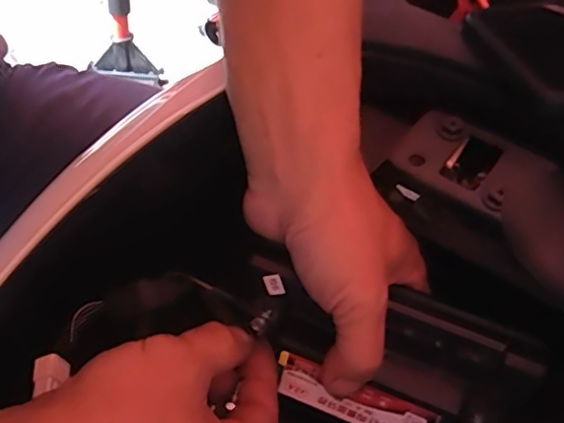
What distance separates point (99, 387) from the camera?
0.220 meters

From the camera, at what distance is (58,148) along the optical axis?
449mm

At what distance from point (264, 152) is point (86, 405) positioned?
0.129 m

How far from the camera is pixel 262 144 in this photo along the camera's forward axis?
0.860 feet

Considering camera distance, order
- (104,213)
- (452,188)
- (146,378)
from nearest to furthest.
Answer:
(146,378)
(452,188)
(104,213)

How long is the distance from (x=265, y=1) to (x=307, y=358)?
169 millimetres

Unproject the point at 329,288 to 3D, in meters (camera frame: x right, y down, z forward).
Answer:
(0.021, 0.034, 0.260)

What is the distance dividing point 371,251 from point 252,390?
0.089 metres

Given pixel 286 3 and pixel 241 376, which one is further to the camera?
pixel 241 376

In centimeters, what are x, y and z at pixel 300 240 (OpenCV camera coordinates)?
(0.8, 1.3, 26.3)

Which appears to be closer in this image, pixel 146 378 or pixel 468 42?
pixel 146 378

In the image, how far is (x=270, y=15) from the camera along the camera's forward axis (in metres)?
0.244

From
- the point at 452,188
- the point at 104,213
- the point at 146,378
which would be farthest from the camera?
the point at 104,213

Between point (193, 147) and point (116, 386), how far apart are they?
183 millimetres

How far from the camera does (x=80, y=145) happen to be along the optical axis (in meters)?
0.460

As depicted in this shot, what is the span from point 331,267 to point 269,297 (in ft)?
0.183

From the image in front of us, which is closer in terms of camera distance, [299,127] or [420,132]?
[299,127]

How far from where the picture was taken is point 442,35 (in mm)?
309

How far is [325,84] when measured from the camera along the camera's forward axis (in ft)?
0.821

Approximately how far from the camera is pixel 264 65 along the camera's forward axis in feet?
0.818

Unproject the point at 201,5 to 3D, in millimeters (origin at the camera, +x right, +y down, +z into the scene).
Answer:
(-340, -862, 2463)

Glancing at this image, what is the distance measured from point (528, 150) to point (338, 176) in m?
0.099

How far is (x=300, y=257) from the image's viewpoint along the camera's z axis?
10.43 inches
